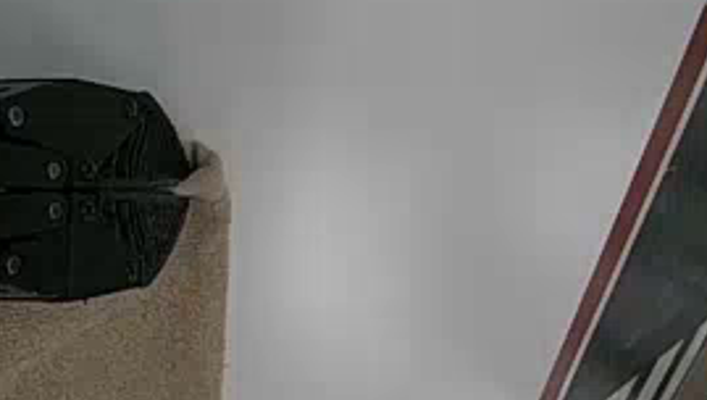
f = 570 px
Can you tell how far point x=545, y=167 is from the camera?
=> About 0.374 meters
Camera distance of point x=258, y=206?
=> About 0.240 meters
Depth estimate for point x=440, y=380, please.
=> About 0.425 meters
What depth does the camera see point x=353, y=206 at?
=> About 0.276 meters
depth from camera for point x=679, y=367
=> About 5.500 meters
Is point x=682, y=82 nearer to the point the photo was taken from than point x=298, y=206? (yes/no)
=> No
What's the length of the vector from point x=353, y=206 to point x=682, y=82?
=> About 2.683 meters
